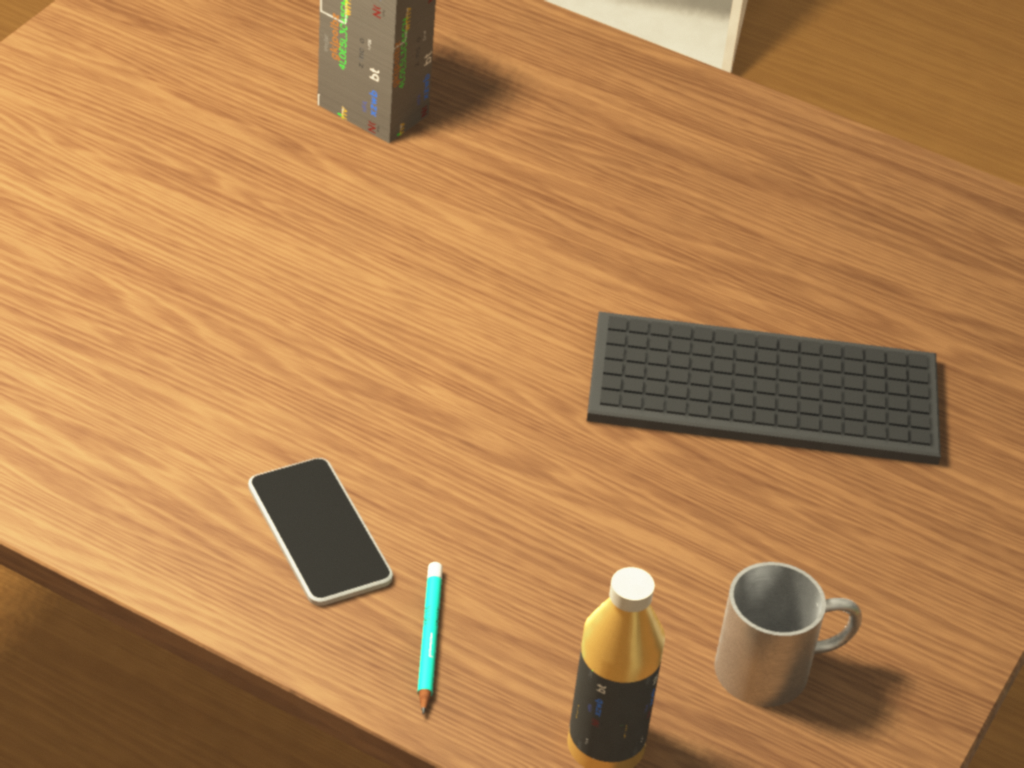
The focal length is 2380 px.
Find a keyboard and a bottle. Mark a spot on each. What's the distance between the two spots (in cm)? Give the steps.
Keyboard: pixel (765, 388), depth ≈ 205.3 cm
Bottle: pixel (617, 676), depth ≈ 168.5 cm
Difference across the image ≈ 24.9 cm
Depth difference = 205.3 - 168.5 = 36.8 cm
Distance = √(difference across the image² + depth difference²) = √(24.9² + 36.8²) = 44.4 cm
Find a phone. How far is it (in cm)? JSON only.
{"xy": [320, 531], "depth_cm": 190.6}
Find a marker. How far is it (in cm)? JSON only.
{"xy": [429, 634], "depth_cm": 183.3}
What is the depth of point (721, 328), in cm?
210.9
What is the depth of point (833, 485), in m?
2.00
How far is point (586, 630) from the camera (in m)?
1.69
